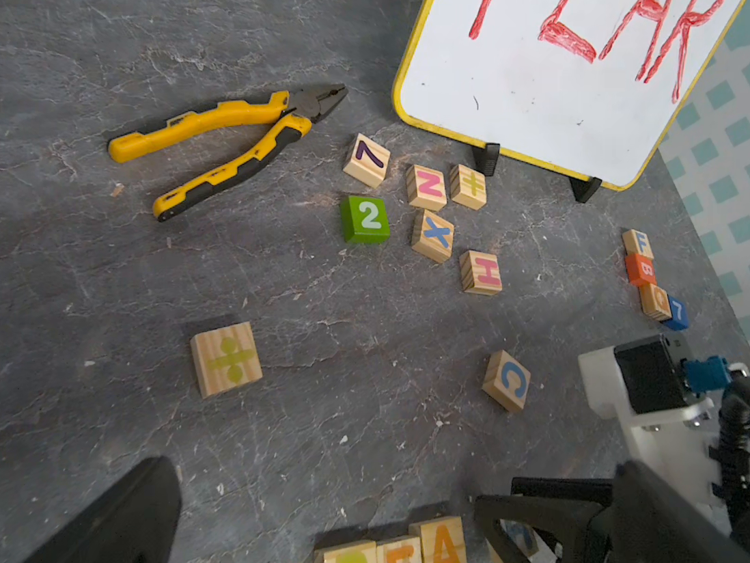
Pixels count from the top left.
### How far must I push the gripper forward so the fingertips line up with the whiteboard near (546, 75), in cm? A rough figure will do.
Looks like 36 centimetres.

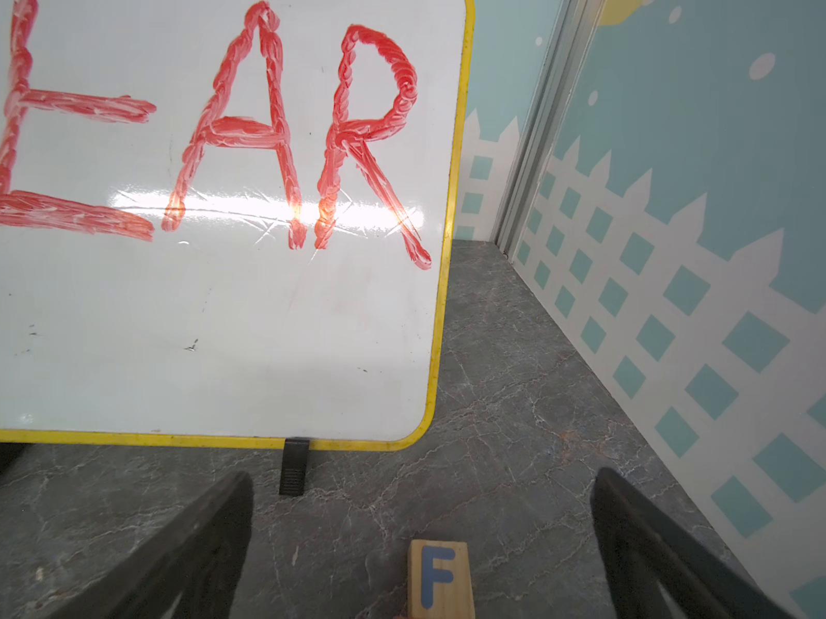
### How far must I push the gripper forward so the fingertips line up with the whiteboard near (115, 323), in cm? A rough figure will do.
Looks like 10 centimetres.

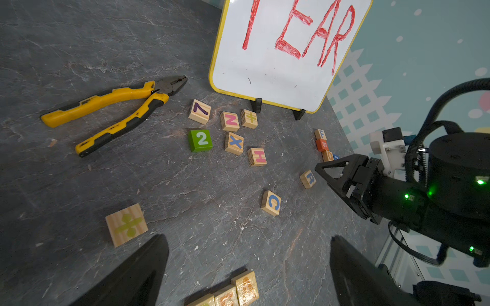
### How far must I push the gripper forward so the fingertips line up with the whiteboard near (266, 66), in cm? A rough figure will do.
Looks like 30 centimetres.

